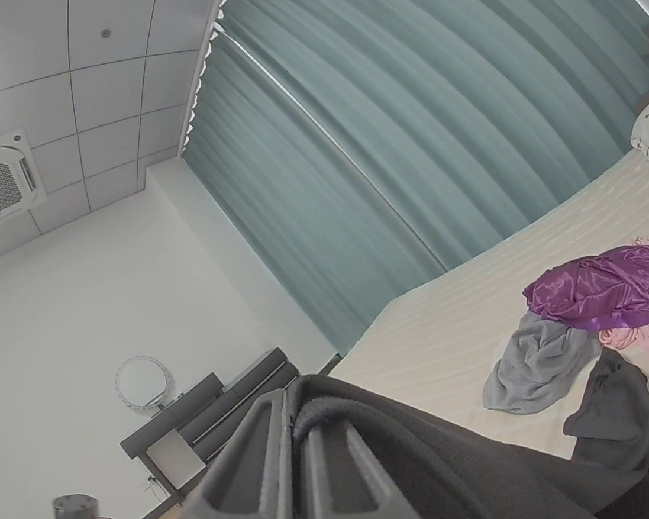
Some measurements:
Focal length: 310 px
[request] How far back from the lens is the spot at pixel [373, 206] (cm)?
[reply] About 202.6 cm
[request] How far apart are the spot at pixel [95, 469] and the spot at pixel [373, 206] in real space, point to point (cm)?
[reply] About 315.5 cm
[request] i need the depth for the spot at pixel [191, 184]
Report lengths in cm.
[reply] About 312.9 cm
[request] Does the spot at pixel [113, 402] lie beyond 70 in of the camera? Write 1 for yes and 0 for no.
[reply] 1
